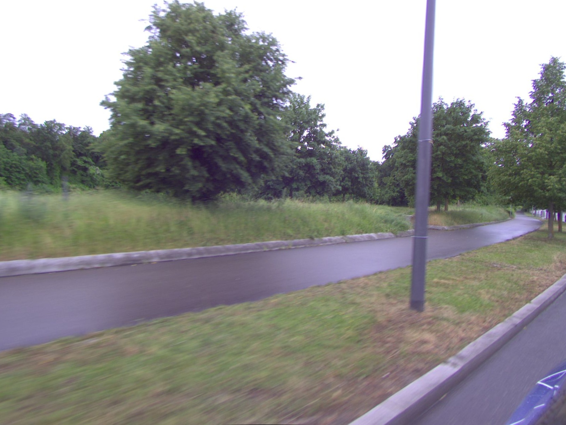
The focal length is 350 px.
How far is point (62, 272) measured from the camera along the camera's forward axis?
616 centimetres

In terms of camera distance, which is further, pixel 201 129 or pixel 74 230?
pixel 201 129

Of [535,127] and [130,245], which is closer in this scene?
[130,245]

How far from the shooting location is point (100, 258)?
695 cm

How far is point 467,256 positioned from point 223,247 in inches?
264

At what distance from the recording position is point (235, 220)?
10379mm

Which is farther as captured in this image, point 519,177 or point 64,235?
point 519,177

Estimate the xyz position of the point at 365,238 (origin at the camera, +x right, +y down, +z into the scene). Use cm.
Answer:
(314, 97, 1368)

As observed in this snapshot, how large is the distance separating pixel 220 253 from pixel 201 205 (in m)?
2.59

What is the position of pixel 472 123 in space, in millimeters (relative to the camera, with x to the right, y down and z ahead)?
(13281, -6064, 25333)

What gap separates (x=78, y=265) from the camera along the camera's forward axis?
6571 millimetres

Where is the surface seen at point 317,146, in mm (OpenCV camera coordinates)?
(2596, -4933, 27161)

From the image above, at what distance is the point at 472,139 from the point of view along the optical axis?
24.9m

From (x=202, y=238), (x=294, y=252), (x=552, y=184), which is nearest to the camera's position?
(x=202, y=238)

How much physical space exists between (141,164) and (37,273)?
5006 millimetres

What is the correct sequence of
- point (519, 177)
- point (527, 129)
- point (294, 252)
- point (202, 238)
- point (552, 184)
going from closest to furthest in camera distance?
point (202, 238) → point (294, 252) → point (552, 184) → point (519, 177) → point (527, 129)

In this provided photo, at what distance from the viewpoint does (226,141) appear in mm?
10626

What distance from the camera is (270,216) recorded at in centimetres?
1180

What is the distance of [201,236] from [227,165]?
2320 mm

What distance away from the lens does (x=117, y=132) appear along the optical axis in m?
10.7

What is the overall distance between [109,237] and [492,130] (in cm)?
2711

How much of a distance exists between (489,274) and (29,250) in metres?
9.17

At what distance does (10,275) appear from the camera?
581 centimetres
